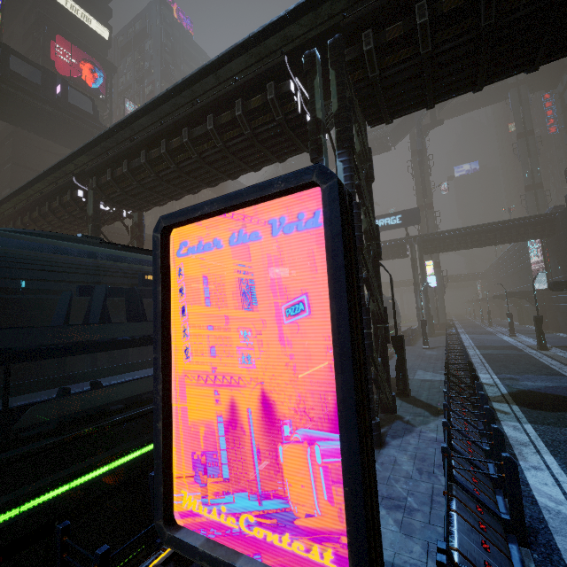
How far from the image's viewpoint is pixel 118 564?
4.32 m

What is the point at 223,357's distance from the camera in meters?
10.2

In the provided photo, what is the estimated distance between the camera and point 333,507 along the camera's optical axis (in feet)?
17.4

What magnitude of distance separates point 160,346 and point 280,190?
7.32 feet

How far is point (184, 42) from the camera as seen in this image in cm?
5731

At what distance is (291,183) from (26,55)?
5458 centimetres

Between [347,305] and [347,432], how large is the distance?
971mm

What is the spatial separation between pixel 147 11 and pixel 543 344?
77.0m

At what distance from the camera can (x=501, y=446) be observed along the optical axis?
5277 millimetres

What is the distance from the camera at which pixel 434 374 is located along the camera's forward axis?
49.9 feet

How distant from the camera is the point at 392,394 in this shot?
9695 mm

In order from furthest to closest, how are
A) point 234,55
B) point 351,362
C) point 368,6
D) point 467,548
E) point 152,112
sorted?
point 152,112 → point 234,55 → point 368,6 → point 467,548 → point 351,362

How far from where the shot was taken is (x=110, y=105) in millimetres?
40188

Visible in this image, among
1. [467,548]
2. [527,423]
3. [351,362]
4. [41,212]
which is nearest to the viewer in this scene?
[351,362]

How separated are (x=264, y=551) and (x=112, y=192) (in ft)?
54.1

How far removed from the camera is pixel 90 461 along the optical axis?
155 inches

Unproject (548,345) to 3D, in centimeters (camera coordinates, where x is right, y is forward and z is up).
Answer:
(2142, 2289, -497)

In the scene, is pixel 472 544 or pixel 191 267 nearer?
pixel 472 544

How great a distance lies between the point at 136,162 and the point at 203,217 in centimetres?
1231

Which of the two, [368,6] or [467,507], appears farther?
[368,6]

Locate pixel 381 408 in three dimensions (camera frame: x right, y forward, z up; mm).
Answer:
(3380, 9789, -4329)

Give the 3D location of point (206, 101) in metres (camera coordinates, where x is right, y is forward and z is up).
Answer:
(-2.85, 10.54, 6.77)

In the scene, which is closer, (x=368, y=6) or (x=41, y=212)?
(x=368, y=6)
